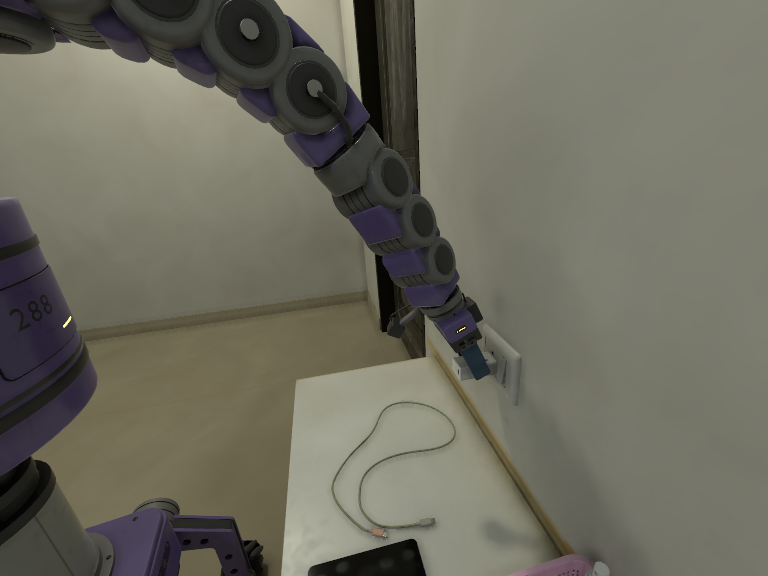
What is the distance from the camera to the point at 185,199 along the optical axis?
6.748ft

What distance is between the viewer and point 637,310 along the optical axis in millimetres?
308

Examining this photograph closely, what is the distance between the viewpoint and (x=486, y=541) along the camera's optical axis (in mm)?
509

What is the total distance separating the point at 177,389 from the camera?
5.402 ft

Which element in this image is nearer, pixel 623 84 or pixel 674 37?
pixel 674 37

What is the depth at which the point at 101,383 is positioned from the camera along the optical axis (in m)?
1.74

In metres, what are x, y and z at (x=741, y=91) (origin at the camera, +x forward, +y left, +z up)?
(0.213, -0.227, 0.125)

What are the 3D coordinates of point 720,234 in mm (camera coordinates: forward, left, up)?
(235, -236, 38)

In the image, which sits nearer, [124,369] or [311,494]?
[311,494]

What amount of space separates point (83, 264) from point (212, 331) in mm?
853

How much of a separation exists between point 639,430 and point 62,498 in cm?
75.8

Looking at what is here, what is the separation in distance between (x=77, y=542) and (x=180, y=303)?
200.6cm

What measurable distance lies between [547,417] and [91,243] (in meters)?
2.59

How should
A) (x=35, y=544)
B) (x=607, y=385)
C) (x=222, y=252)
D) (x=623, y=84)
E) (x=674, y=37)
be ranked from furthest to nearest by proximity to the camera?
1. (x=222, y=252)
2. (x=35, y=544)
3. (x=607, y=385)
4. (x=623, y=84)
5. (x=674, y=37)

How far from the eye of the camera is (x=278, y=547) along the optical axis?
930 millimetres

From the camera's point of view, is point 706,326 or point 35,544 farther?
point 35,544

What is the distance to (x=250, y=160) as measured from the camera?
2.05 m

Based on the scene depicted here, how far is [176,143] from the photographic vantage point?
1949 millimetres

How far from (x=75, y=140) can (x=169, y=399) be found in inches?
60.38

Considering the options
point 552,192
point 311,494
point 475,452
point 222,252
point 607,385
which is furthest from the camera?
point 222,252

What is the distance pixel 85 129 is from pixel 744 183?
8.563ft

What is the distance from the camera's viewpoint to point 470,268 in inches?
25.75

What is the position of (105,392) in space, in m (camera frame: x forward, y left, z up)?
(1.667, 1.384, -0.519)
